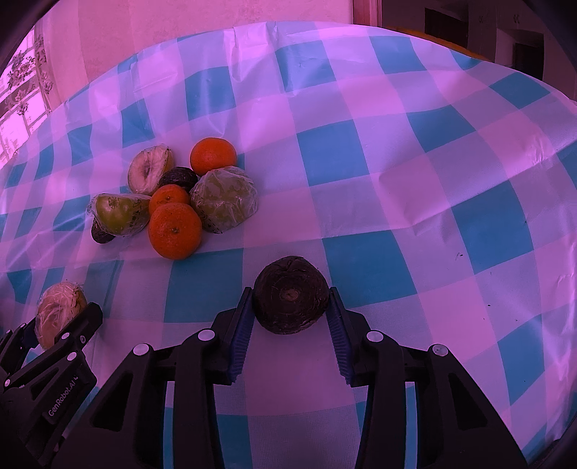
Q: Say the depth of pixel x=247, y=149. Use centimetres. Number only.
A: 21.5
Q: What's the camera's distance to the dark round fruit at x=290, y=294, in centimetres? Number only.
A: 11.1
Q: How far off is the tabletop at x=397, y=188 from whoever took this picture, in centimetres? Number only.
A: 17.4
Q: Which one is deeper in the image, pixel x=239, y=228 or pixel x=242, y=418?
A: pixel x=239, y=228
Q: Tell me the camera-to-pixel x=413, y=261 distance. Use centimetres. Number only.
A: 14.5
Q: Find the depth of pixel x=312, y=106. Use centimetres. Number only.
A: 19.8
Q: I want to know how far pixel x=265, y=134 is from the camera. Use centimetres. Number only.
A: 21.0
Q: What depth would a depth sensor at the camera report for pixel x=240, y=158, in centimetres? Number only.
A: 21.6
